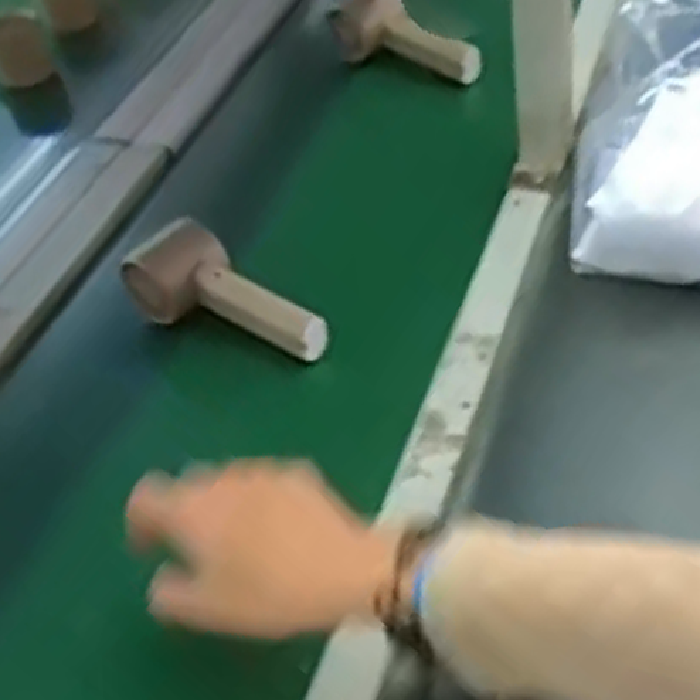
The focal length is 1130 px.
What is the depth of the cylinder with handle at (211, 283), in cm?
76.9
